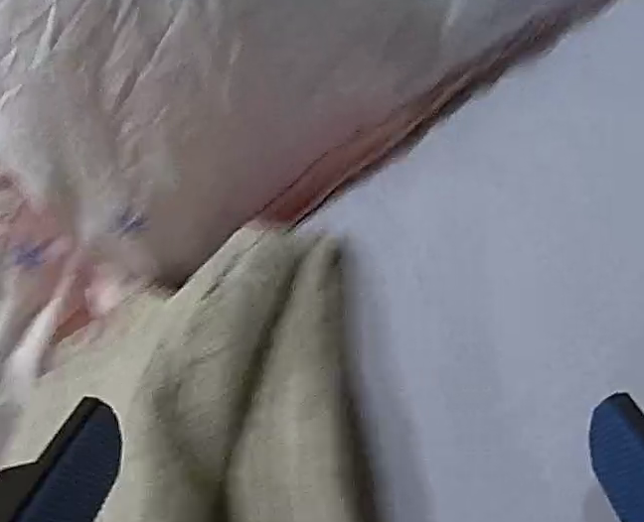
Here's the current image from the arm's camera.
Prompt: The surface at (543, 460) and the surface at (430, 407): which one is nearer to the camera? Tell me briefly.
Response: That would be the surface at (543, 460).

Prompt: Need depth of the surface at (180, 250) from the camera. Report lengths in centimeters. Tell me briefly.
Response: Approximately 35.7 cm.

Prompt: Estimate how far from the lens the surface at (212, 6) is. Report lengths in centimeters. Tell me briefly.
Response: It's roughly 24.4 cm from the lens.

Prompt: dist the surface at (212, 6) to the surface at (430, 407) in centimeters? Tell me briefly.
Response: approx 18.6 cm

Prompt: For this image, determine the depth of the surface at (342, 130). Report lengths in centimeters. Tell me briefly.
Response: The camera is 29.5 cm from the surface at (342, 130).

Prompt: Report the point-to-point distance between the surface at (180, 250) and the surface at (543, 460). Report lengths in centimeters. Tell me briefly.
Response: Looks like 24.8 cm.

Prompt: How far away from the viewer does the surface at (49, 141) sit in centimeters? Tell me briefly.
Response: It's 30.5 cm away.

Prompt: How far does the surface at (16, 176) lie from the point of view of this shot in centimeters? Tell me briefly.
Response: It's about 33.9 cm away.

